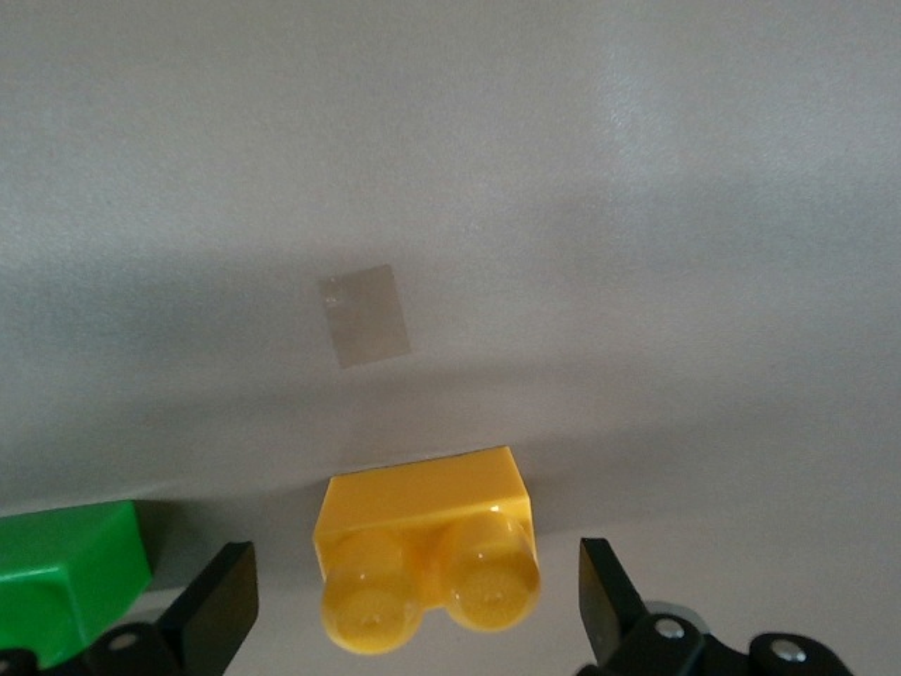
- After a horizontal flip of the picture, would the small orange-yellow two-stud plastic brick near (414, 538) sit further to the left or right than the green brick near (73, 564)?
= left
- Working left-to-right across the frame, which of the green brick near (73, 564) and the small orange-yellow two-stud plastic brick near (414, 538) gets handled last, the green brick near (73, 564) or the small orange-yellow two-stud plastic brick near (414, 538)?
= the small orange-yellow two-stud plastic brick
